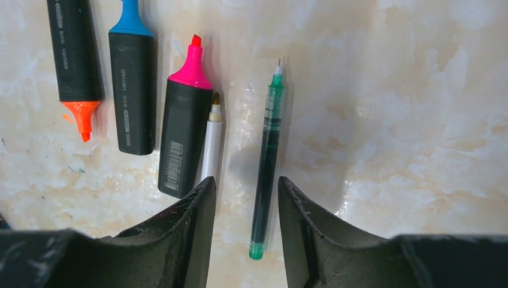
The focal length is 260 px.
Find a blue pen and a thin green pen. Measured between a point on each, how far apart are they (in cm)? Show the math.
Blue pen: pixel (133, 51), depth ≈ 14.8 cm
Thin green pen: pixel (275, 88), depth ≈ 14.1 cm
Offset across the image ≈ 8.5 cm
Depth offset = 14.8 − 14.1 = 0.7 cm
Straight-line distance = √(offset across the image² + depth offset²) = √(8.5² + 0.7²) = 8.5 cm
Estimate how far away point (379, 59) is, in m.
0.132
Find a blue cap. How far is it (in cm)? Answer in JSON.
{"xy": [129, 25], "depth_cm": 14.6}
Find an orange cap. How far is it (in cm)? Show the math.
Location: (81, 109)
Opposite edges: (80, 101), (81, 136)
Span in pixels = √((81 − 80)² + (136 − 101)²) = 35 px
Actual span ≈ 2.4 cm
Depth = focal length × actual span / span in pixels = 260 × 2.4 / 35 = 17.8 cm
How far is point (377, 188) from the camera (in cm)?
14.7
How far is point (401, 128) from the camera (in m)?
0.137
